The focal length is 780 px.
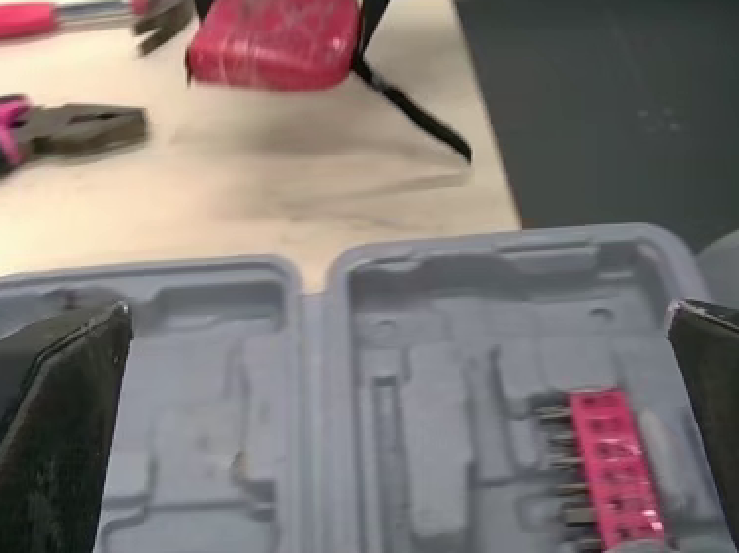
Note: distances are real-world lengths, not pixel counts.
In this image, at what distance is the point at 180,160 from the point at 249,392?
5.39 inches

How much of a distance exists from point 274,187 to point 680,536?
0.647 feet

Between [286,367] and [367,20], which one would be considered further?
[367,20]

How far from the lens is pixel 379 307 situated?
0.263 m

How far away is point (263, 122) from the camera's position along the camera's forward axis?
0.351m

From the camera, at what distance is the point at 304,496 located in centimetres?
21.4

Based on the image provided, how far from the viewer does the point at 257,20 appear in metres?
0.282

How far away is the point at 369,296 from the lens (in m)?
0.265

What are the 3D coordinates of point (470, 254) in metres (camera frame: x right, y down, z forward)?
(0.034, -0.007, 0.264)

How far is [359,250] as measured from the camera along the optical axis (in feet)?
0.873

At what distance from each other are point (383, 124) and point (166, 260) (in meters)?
0.122

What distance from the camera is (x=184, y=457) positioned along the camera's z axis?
0.235m

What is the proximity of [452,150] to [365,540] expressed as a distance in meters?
0.178

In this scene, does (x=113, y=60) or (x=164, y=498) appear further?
(x=113, y=60)

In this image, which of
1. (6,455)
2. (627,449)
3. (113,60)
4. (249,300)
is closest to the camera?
(6,455)

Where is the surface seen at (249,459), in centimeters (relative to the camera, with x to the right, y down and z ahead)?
(-3.5, 5.4, 22.8)

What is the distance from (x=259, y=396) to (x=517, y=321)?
0.088 meters

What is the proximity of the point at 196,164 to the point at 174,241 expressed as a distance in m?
0.046

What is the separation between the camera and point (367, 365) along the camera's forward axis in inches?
9.67

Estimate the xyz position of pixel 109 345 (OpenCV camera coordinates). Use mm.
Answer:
(-30, 8, 89)

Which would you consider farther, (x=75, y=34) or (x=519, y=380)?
(x=75, y=34)

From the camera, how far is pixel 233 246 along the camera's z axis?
0.991 ft

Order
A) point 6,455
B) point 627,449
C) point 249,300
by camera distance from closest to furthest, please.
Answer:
1. point 6,455
2. point 627,449
3. point 249,300
